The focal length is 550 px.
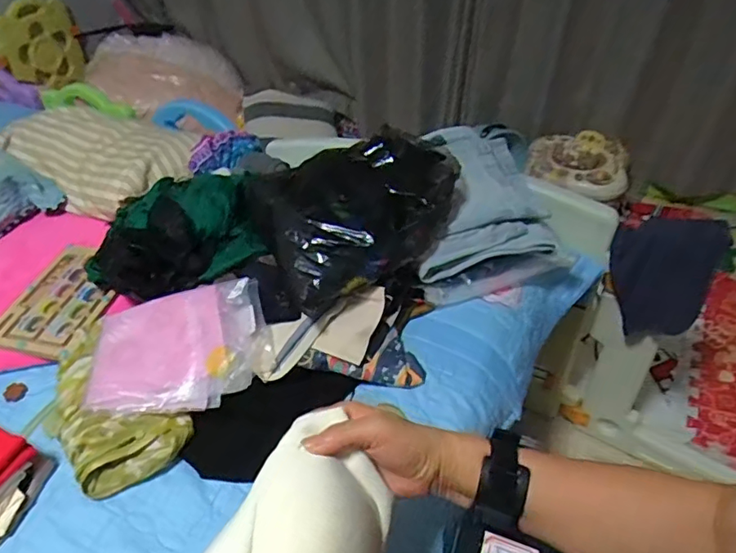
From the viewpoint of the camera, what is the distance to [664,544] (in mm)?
406

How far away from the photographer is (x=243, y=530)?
366 mm

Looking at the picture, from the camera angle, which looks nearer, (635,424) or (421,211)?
(421,211)

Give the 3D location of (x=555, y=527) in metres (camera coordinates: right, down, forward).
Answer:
(0.141, 0.191, 0.433)

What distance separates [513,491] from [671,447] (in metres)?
0.933

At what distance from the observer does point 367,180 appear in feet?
2.631

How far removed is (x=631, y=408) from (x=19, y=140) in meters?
1.411

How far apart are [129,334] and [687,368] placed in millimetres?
1324

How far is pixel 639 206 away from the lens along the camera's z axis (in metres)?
1.993

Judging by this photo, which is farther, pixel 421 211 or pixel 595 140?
pixel 595 140

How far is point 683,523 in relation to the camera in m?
0.405

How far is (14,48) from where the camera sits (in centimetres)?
207.4

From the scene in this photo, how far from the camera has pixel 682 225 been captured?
3.153 feet

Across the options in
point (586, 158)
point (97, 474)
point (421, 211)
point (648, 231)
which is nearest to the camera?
point (97, 474)

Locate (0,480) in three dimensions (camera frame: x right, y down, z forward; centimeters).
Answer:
(-41.5, 23.0, 59.2)

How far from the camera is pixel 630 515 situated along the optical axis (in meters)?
0.417

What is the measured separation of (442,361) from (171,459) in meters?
0.368

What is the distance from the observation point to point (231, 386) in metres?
0.677

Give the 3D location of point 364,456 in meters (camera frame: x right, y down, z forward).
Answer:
(-0.003, 0.144, 0.443)

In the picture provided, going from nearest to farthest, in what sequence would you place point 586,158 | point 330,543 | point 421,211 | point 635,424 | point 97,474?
point 330,543 < point 97,474 < point 421,211 < point 635,424 < point 586,158

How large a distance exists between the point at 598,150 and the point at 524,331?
4.207 ft

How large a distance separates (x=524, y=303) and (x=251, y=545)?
0.615 metres

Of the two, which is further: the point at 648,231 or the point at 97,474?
the point at 648,231
